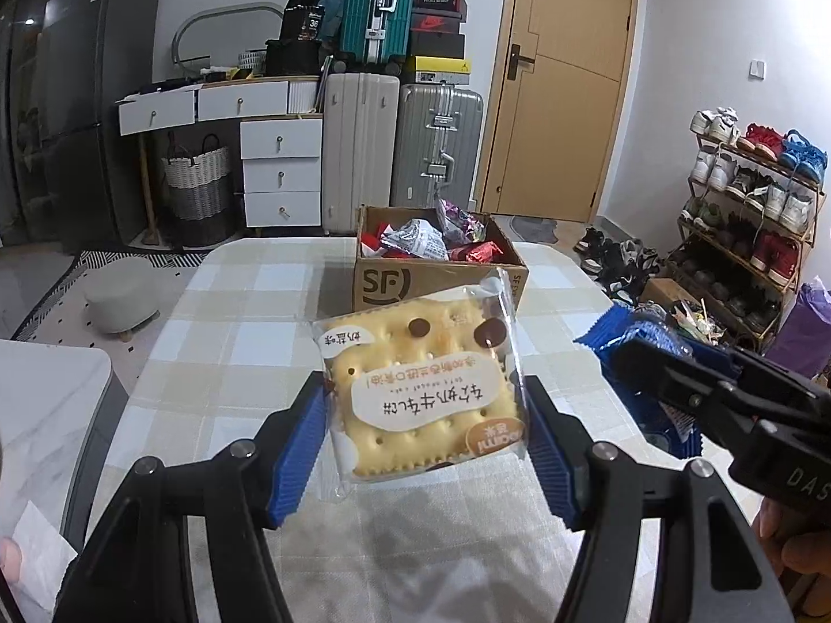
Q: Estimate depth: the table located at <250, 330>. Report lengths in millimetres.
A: 481
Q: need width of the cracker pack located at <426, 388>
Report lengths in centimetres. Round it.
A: 6
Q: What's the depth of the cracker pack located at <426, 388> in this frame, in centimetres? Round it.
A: 11
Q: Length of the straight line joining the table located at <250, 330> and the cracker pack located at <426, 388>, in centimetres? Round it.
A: 45
